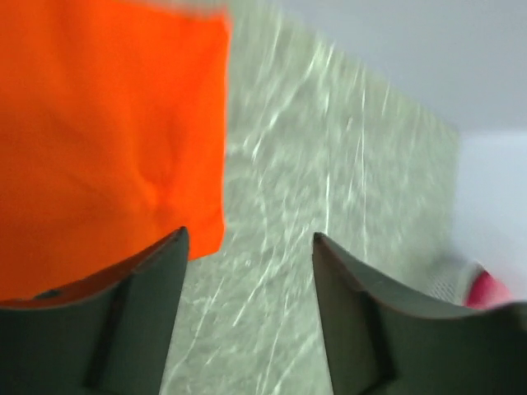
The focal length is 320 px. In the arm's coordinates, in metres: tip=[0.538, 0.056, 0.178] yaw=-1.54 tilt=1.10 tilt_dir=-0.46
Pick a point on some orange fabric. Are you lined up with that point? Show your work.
Orange fabric: pixel (112, 84)
Where the gripper would land if lowered straight down: (143, 224)
Offset right in the picture ≈ -0.028 m
Offset up in the picture ≈ 0.096 m
Picture right, in the arm's axes = (cos(yaw), sin(yaw)) = (cos(-1.54), sin(-1.54)) = (0.031, -1.000)
Picture up, in the arm's axes = (-sin(yaw), cos(yaw)) = (1.000, 0.031)
Move = offset right · picture right + offset up · picture up = -0.028 · (0.031, -1.000) + 0.096 · (1.000, 0.031) = (0.095, 0.031) m
New position = tip + move = (0.538, 0.056) + (0.095, 0.031) = (0.633, 0.087) m
Distance to move = √(0.095² + 0.031²) = 0.100 m
Lined up (within 0.02 m)? 0.100 ≥ 0.02, so no
